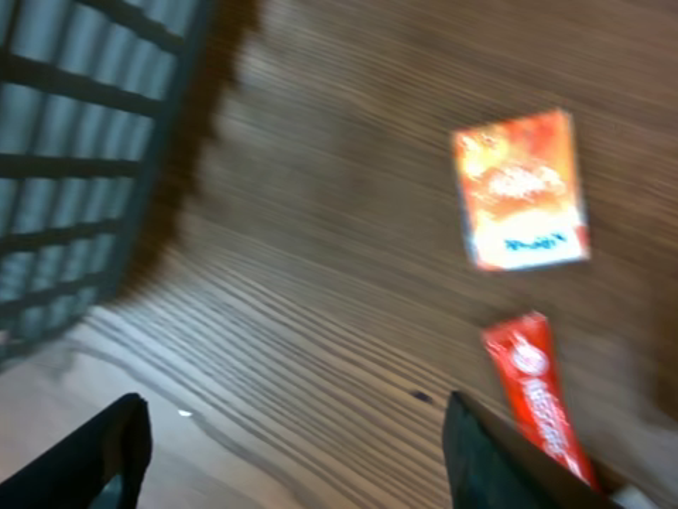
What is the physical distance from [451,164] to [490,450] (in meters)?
0.217

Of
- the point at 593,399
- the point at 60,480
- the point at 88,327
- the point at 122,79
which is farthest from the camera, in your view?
the point at 88,327

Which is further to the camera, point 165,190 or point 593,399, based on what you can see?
point 165,190

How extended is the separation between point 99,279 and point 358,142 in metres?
0.192

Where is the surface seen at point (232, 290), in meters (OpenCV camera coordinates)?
(-0.073, 0.024, 0.306)

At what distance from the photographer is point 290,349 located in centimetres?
30.3

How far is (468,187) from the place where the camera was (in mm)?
247

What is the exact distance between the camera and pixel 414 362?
289 mm

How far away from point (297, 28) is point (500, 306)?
20.5cm

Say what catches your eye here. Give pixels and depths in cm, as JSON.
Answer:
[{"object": "red bar", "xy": [537, 396], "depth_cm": 26.5}, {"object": "orange box", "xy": [520, 191], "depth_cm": 24.0}]

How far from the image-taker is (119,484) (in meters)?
0.078

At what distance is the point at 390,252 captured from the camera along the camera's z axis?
28.3 centimetres

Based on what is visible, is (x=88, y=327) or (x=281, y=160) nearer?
(x=281, y=160)

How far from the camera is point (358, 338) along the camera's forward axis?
294 mm

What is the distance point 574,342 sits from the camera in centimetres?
27.1

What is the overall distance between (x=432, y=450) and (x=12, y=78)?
29.7 cm

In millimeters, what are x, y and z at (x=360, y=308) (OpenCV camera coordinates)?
(13, 34, 291)

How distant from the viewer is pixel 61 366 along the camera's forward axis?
1.121ft
